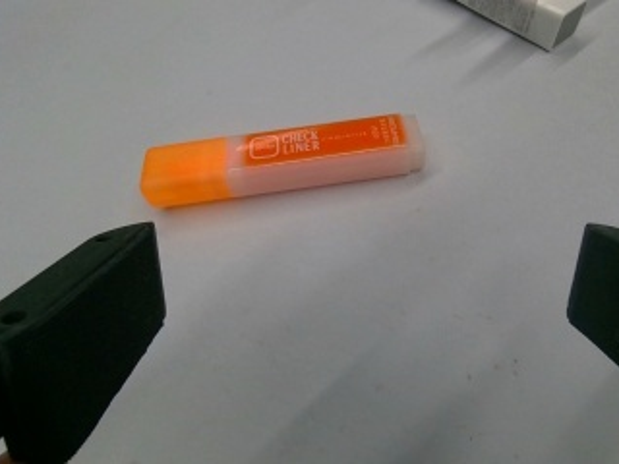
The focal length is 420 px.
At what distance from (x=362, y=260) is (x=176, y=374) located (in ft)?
0.257

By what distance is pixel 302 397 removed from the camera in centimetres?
13.8

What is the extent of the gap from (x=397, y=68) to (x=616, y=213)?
0.399 feet

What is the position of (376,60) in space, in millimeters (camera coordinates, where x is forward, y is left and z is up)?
(219, -35, 90)

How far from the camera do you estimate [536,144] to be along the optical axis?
0.173 meters

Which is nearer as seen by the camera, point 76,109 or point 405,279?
point 405,279

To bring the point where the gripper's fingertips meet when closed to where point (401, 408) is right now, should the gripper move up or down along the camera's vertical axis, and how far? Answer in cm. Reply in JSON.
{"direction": "down", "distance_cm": 4.8}

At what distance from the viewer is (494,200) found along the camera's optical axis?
16.2cm

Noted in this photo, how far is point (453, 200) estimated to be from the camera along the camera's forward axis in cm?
16.6

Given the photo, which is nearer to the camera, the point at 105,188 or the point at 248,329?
the point at 248,329

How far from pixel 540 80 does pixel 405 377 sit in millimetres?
154

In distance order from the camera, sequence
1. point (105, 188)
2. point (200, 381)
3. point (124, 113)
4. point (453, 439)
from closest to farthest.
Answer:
point (453, 439) → point (200, 381) → point (105, 188) → point (124, 113)

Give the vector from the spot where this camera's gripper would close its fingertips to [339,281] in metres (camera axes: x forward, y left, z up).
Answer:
(0.044, 0.005, -0.011)

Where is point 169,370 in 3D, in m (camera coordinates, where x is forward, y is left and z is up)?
(0.152, 0.049, -0.049)

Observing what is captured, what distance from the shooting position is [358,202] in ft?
0.571

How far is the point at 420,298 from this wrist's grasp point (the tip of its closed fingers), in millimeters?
45

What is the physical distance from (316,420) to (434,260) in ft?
0.229

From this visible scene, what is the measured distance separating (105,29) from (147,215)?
0.167 meters

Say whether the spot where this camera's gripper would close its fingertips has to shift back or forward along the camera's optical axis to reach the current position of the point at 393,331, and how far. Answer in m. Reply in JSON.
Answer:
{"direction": "forward", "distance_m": 0.031}

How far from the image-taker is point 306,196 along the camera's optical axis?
181 mm

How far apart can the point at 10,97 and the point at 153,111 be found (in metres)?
0.101

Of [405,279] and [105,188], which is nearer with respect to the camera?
[405,279]

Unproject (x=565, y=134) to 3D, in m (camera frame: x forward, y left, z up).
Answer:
(0.173, -0.110, 0.042)

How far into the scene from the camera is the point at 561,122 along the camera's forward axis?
176mm

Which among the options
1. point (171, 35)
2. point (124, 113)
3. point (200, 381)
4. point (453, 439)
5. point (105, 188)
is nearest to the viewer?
point (453, 439)

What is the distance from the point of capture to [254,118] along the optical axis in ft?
0.696

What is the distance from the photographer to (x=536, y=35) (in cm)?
19.8
